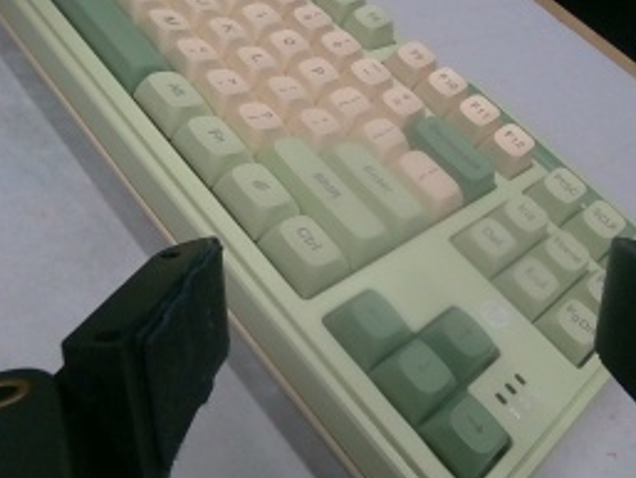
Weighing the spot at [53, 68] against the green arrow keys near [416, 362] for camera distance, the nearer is the green arrow keys near [416, 362].
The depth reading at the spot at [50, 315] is 15.1 cm.
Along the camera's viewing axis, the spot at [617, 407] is 18.5 cm out.
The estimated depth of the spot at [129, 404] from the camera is 6.7 cm.
